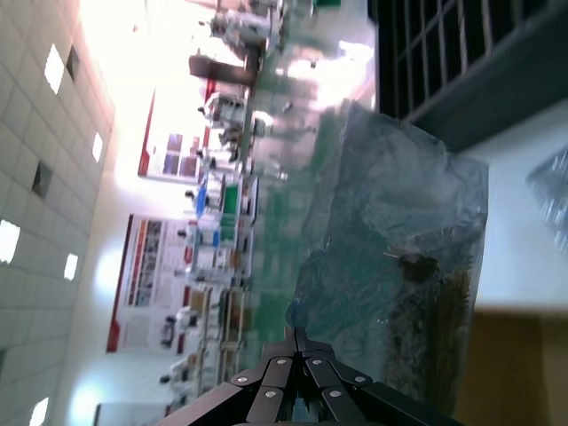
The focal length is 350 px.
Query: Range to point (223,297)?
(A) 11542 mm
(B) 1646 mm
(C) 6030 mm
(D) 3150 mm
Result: (C) 6030 mm
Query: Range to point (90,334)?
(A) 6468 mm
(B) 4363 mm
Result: (A) 6468 mm
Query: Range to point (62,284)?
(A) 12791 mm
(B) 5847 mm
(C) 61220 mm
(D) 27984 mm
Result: (B) 5847 mm
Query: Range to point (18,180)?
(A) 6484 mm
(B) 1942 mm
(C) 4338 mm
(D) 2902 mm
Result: (C) 4338 mm
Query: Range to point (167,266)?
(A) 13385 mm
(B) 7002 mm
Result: (B) 7002 mm
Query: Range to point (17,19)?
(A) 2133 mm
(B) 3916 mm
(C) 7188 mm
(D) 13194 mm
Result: (B) 3916 mm
